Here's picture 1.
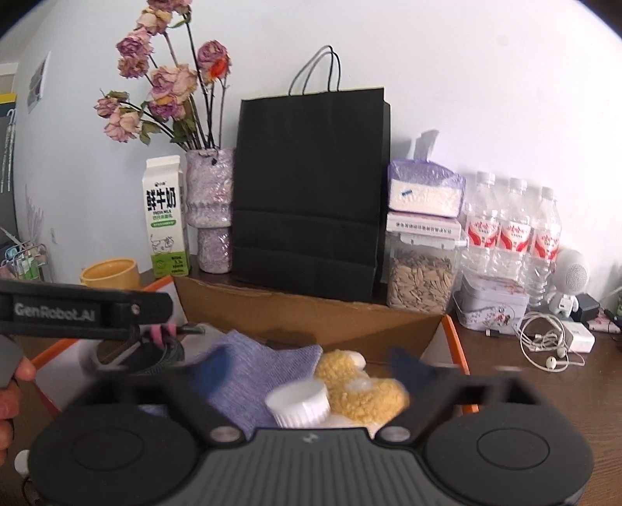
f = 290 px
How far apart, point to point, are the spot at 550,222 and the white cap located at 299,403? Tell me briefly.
My estimate is 0.484 metres.

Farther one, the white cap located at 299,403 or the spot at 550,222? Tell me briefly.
The spot at 550,222 is more distant.

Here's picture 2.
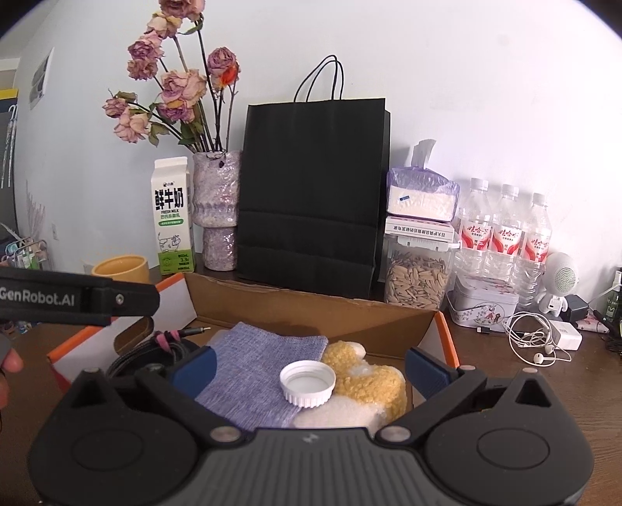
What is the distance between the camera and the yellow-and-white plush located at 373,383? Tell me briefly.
0.205 metres from the camera.

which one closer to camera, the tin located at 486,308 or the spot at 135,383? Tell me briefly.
Closer: the spot at 135,383

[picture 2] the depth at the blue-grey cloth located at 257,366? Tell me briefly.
0.227 metres from the camera.

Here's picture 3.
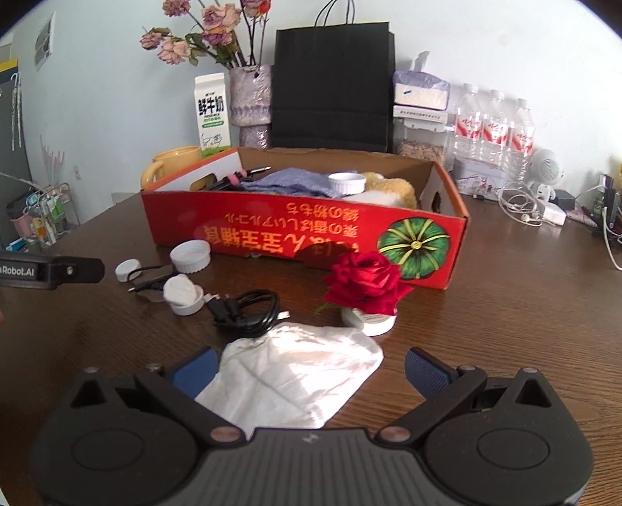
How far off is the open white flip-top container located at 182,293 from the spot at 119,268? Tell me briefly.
About 0.113 metres, straight-line.

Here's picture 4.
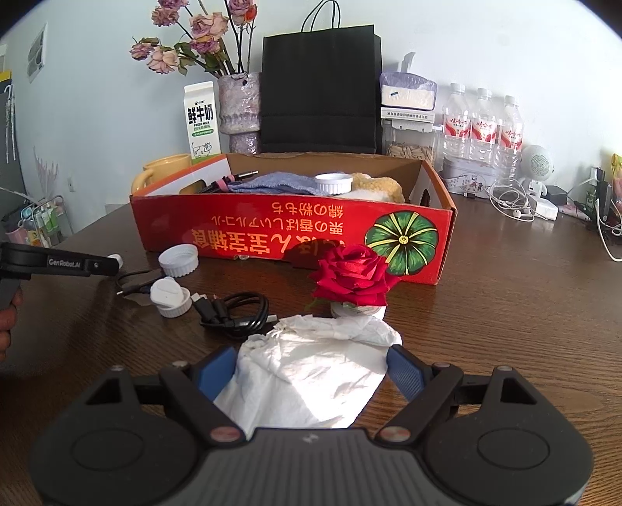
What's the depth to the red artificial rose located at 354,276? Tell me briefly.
About 0.184 metres.

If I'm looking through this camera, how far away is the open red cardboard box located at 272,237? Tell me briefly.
About 0.251 metres from the camera.

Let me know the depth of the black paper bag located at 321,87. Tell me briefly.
0.489 metres from the camera.

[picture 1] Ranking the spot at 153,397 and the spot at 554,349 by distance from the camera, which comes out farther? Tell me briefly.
The spot at 554,349, it's more distant.

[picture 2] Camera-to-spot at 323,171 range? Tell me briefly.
The camera is 0.434 metres from the spot at 323,171.

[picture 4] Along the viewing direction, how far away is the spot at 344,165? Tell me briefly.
Roughly 0.411 metres from the viewpoint.

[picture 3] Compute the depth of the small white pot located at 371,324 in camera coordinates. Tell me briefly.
Around 0.192 metres.

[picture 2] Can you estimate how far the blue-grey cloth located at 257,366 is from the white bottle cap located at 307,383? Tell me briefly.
roughly 0.052 metres

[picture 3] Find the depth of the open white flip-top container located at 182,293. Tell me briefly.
Somewhere near 0.213 metres.

